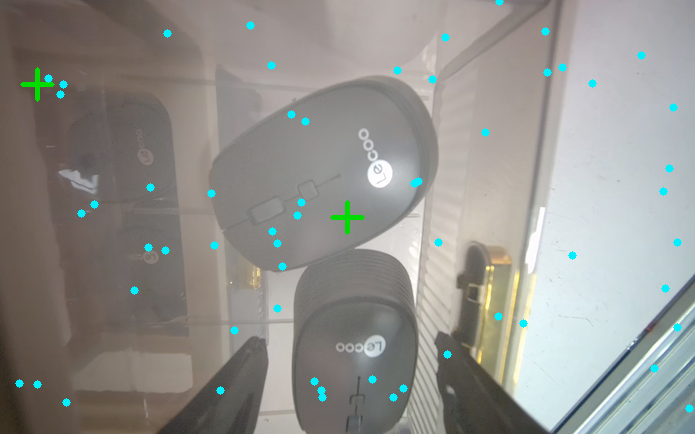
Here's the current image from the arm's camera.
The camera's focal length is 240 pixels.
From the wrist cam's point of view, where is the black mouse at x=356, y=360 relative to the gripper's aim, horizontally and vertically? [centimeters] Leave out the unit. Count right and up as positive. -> 0.3, -1.1
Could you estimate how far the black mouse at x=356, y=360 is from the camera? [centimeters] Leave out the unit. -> 10.3
